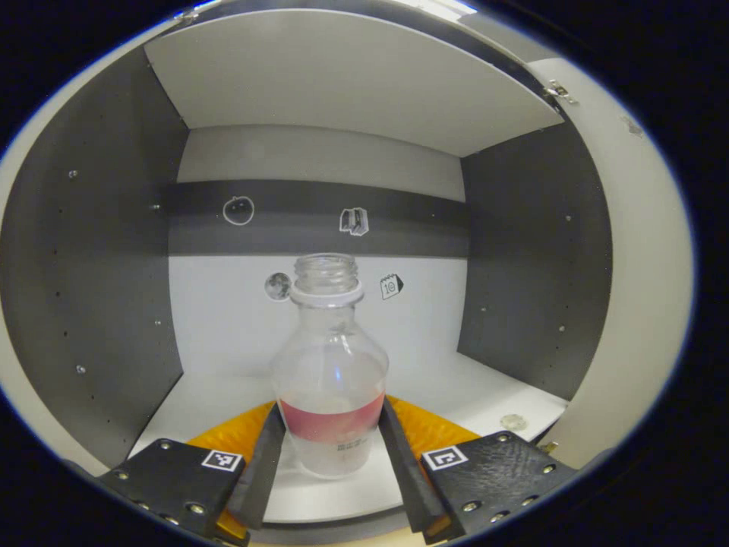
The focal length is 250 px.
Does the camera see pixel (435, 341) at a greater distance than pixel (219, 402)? Yes.
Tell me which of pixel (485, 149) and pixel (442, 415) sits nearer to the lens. Pixel (442, 415).
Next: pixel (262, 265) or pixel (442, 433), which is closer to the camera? Pixel (442, 433).
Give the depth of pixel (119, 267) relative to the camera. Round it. 14 centimetres.
